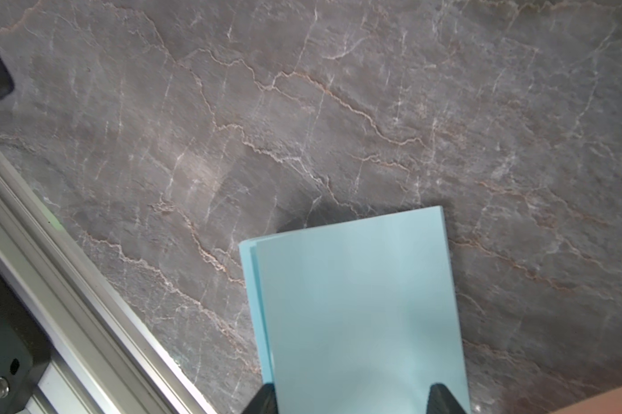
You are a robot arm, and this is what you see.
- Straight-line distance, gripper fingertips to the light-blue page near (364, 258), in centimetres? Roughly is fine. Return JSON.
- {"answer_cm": 5}
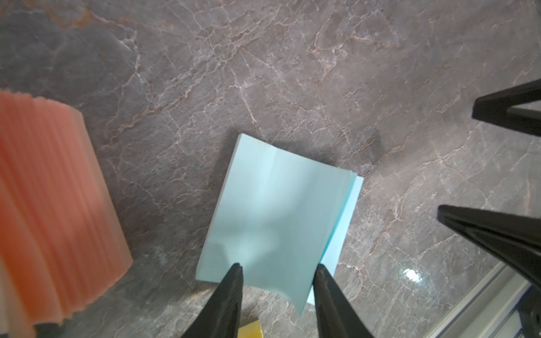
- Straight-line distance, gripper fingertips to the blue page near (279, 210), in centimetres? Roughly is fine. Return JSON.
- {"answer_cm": 3}
